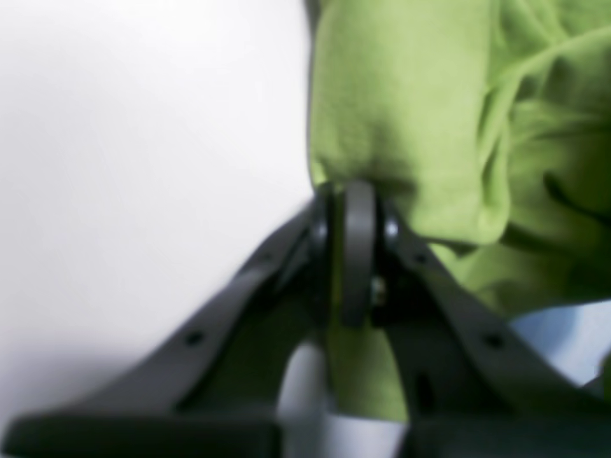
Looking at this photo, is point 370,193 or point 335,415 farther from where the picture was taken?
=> point 335,415
